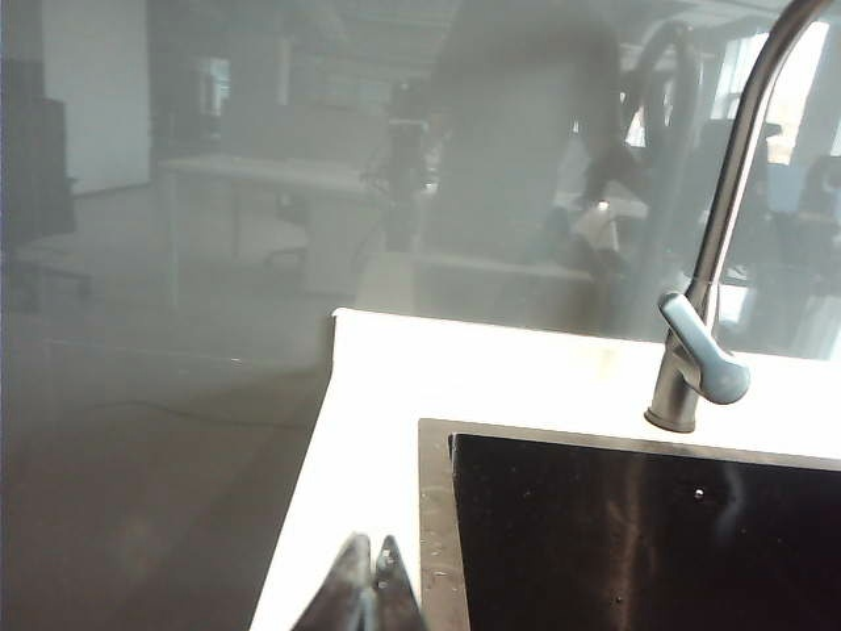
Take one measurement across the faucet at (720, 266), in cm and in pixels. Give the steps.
Physical size ≈ 34.3 cm
Edge pixels: (685, 431), (770, 32)
Size in the image = √((770 − 685)² + (431 − 32)²) = 408 px
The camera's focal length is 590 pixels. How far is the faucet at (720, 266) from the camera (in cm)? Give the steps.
Depth = focal length × physical size ÷ size in the image = 590 × 34.3 ÷ 408 = 49.6 cm
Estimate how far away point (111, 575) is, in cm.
69.1
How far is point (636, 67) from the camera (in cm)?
55.2
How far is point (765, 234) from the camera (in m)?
0.61
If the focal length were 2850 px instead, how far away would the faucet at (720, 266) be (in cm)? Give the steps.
Depth = focal length × physical size ÷ size in the image = 2850 × 34.3 ÷ 408 = 239.6 cm
